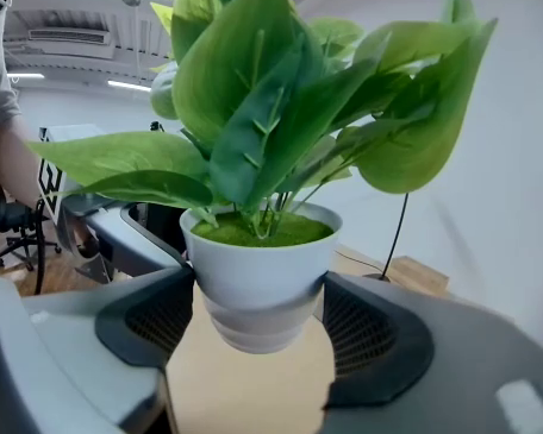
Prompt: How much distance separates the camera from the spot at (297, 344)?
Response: 34.2 centimetres

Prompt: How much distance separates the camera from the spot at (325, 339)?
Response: 36.0 centimetres

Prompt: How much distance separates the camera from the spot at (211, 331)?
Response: 33.3 centimetres

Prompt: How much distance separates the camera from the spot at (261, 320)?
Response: 8.3 centimetres

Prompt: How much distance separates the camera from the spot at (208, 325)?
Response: 34.6 centimetres

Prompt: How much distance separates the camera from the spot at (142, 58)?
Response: 200.3 centimetres

